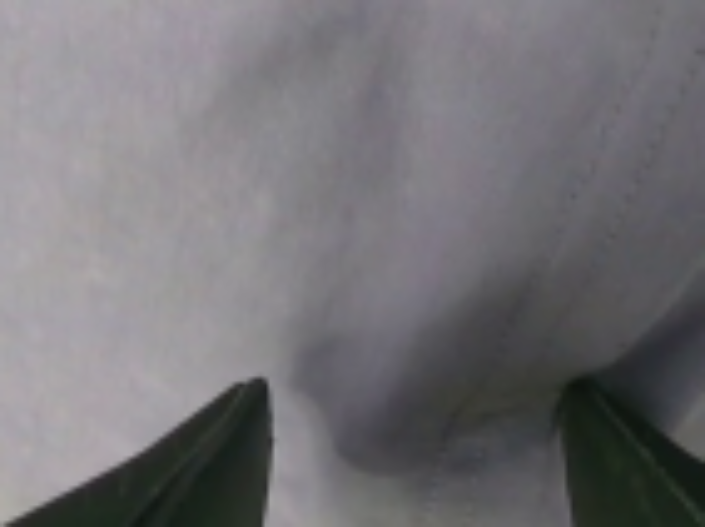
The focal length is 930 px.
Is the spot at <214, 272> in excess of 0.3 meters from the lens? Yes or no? No.
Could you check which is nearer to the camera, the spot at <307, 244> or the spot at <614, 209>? The spot at <614, 209>.
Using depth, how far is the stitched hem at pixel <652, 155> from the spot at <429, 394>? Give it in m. Approx. 0.053 meters.
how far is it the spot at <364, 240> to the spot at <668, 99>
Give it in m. Approx. 0.052 meters.
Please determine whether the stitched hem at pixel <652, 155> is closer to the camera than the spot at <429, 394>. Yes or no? Yes.
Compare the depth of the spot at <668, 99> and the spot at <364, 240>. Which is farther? The spot at <364, 240>.
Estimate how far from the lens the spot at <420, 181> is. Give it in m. Approx. 0.138 meters.
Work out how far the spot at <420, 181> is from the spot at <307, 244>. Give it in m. Approx. 0.024 meters.
